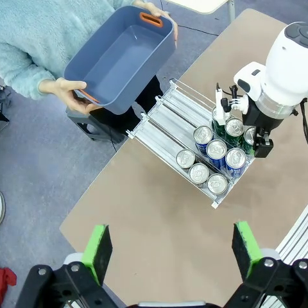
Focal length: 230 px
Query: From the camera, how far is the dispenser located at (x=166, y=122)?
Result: 763 millimetres.
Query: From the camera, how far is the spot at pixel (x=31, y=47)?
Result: 566 millimetres.
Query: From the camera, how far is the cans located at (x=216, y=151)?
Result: 550 millimetres.
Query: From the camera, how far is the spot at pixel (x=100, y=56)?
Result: 630 millimetres.
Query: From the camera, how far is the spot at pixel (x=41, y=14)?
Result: 502 millimetres.
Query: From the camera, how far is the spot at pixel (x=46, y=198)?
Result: 1895 millimetres.
